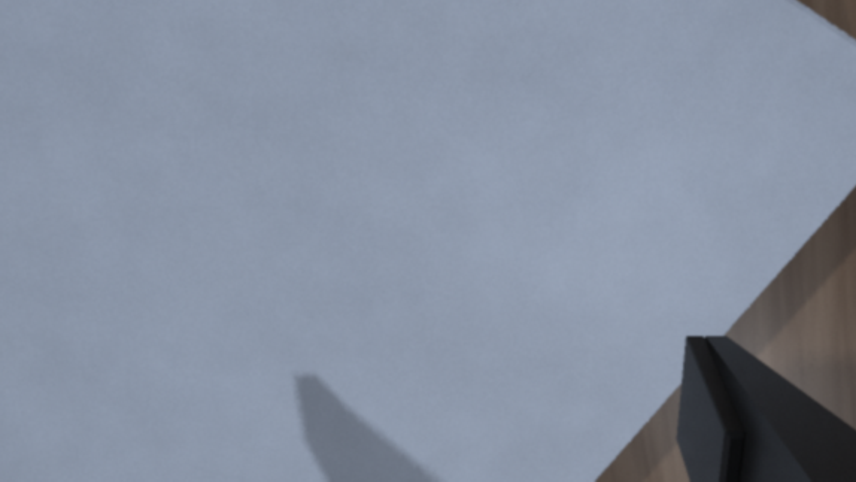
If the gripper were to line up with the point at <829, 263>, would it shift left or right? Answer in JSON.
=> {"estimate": "right"}
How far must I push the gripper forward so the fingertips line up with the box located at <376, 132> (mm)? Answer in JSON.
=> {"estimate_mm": 58}
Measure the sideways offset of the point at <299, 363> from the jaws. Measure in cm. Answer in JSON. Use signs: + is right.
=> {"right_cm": -1.6}
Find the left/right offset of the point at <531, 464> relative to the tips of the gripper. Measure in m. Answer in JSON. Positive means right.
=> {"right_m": 0.033}
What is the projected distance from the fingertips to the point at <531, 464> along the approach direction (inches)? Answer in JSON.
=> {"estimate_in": 2.6}
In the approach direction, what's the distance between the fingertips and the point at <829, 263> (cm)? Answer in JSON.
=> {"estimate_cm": 10.2}
